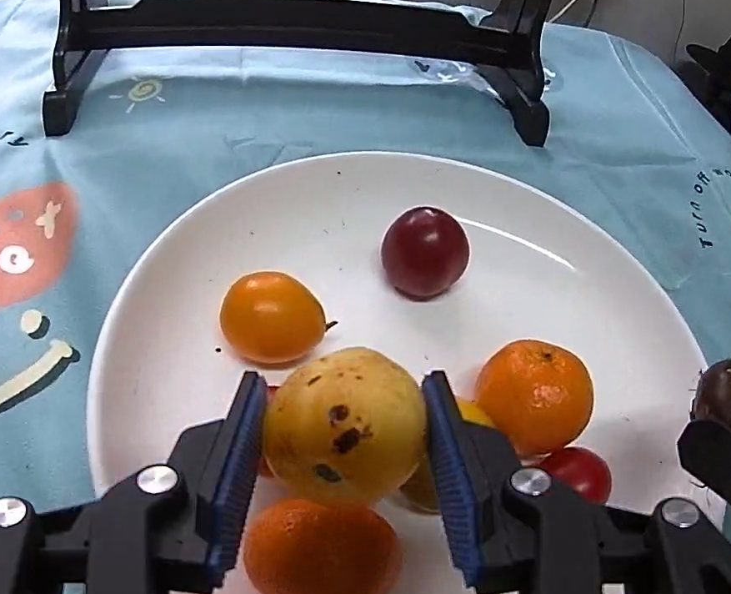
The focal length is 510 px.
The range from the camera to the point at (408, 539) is 16.6 centimeters.
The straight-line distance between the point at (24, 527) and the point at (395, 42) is 37.5 centimeters.
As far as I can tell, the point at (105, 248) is 22.0 centimeters from the camera.
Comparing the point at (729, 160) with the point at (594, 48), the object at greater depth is the point at (594, 48).
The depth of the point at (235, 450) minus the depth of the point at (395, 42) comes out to -25.7 centimeters.
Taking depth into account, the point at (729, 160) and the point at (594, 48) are 21.4 centimeters apart.
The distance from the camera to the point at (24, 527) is 6.2 centimeters.
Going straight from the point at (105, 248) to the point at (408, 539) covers 18.3 centimeters.
